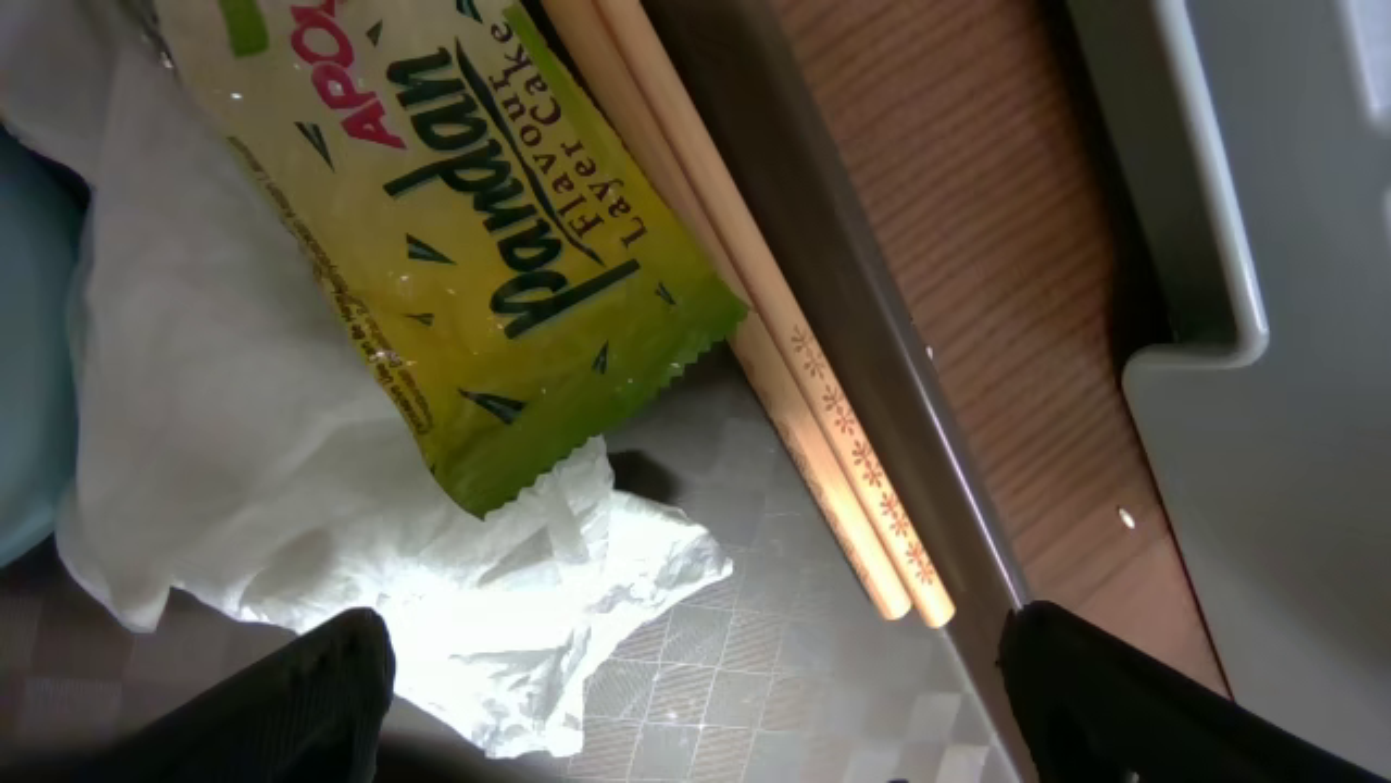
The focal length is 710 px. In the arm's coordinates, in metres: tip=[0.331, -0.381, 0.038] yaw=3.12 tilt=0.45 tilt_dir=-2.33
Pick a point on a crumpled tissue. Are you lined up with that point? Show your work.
Crumpled tissue: at (500, 610)
Spot straight below the gripper: (645, 569)
Error right in the picture ≈ -0.024 m
Error up in the picture ≈ -0.005 m
Picture right, in the arm's axes = (cos(yaw), sin(yaw)) = (cos(3.12), sin(3.12)) = (-1.000, 0.022)
Picture up, in the arm's axes = (-sin(yaw), cos(yaw)) = (-0.022, -1.000)
Move = error right · picture right + error up · picture up = -0.024 · (-1.000, 0.022) + (-0.005) · (-0.022, -1.000) = (0.024, 0.004) m
Target = tip + move = (0.331, -0.381) + (0.024, 0.004) = (0.355, -0.377) m
Distance to move = √(0.024² + 0.004²) = 0.024 m
Lined up (within 0.02 m)? 0.024 ≥ 0.02, so no
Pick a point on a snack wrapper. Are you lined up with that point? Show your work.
Snack wrapper: at (455, 240)
Spot straight below the gripper: (645, 569)
Error right in the picture ≈ -0.029 m
Error up in the picture ≈ 0.053 m
Picture right, in the arm's axes = (cos(yaw), sin(yaw)) = (cos(3.12), sin(3.12)) = (-1.000, 0.022)
Picture up, in the arm's axes = (-sin(yaw), cos(yaw)) = (-0.022, -1.000)
Move = error right · picture right + error up · picture up = -0.029 · (-1.000, 0.022) + 0.053 · (-0.022, -1.000) = (0.028, -0.054) m
Target = tip + move = (0.331, -0.381) + (0.028, -0.054) = (0.359, -0.435) m
Distance to move = √(0.028² + (-0.054)²) = 0.061 m
Lined up (within 0.02 m)? 0.061 ≥ 0.02, so no
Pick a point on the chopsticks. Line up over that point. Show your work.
Chopsticks: at (805, 414)
Spot straight below the gripper: (645, 569)
Error right in the picture ≈ 0.031 m
Error up in the picture ≈ 0.025 m
Picture right, in the arm's axes = (cos(yaw), sin(yaw)) = (cos(3.12), sin(3.12)) = (-1.000, 0.022)
Picture up, in the arm's axes = (-sin(yaw), cos(yaw)) = (-0.022, -1.000)
Move = error right · picture right + error up · picture up = 0.031 · (-1.000, 0.022) + 0.025 · (-0.022, -1.000) = (-0.032, -0.024) m
Target = tip + move = (0.331, -0.381) + (-0.032, -0.024) = (0.299, -0.405) m
Distance to move = √((-0.032)² + (-0.024)²) = 0.040 m
Lined up before moving (within 0.02 m)? 0.040 ≥ 0.02, so no
